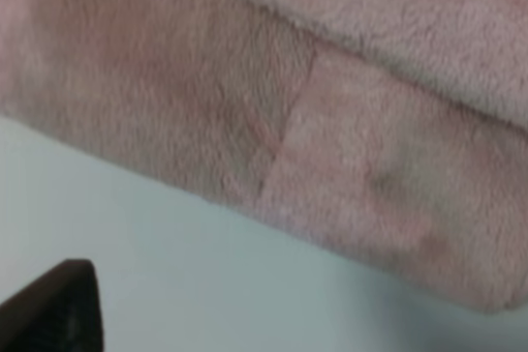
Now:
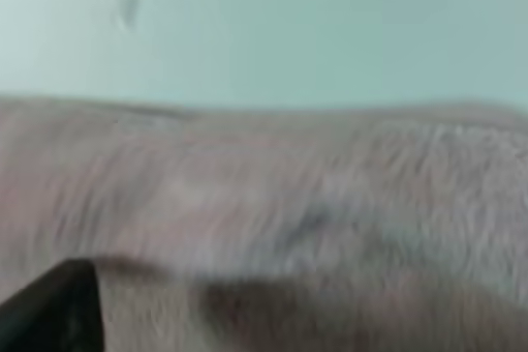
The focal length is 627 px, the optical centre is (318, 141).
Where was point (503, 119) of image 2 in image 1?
out of view
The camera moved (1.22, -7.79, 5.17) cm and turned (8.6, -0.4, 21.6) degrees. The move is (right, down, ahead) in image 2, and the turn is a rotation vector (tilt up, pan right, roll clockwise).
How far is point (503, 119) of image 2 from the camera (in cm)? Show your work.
Match in image 1: out of view, so can't triangulate
Depth by eye ≈ 16.7 cm
